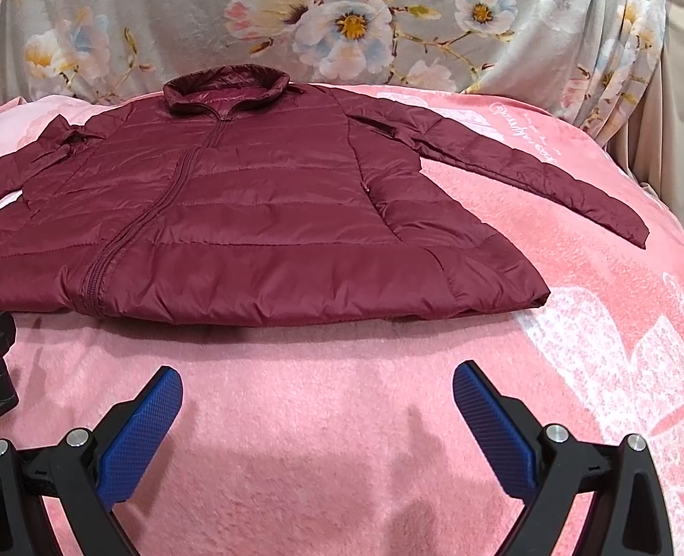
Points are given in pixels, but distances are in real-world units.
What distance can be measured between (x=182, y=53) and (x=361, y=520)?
2.532 ft

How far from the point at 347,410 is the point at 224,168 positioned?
9.87 inches

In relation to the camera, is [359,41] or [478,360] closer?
[478,360]

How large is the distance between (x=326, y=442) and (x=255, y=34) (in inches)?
27.44

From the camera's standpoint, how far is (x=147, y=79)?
1.772ft

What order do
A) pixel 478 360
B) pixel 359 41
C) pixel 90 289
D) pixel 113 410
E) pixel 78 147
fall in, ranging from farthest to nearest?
pixel 359 41 > pixel 78 147 > pixel 478 360 > pixel 90 289 > pixel 113 410

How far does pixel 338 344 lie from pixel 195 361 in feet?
0.250

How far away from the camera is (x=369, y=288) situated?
0.533ft

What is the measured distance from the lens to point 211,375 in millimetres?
150

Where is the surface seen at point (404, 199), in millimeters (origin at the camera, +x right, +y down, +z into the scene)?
(53, -65, 266)

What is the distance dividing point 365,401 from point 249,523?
7.8 cm

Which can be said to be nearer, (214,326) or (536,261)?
(214,326)

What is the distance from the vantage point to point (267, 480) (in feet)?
0.378

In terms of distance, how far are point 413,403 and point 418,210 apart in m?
0.155

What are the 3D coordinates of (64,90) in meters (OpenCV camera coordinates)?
(-0.655, -0.450, 0.481)

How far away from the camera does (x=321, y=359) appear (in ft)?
0.545

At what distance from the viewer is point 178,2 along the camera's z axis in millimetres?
412

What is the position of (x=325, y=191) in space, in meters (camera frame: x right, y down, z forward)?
(-0.013, -0.071, 0.265)

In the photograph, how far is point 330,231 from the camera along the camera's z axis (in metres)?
0.217

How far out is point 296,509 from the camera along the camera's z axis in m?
0.107

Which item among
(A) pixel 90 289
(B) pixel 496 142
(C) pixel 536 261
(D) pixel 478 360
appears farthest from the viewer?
(B) pixel 496 142

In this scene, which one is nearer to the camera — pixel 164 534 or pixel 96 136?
pixel 164 534

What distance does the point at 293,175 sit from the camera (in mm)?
280
